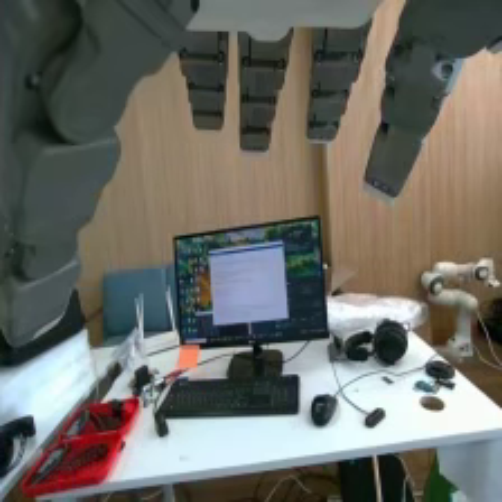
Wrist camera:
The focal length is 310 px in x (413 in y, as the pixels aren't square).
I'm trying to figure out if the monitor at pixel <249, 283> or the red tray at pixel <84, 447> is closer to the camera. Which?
the red tray
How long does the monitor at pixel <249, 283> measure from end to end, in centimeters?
53.1 centimeters
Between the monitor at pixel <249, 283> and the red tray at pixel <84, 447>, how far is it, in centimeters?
61.7 centimeters
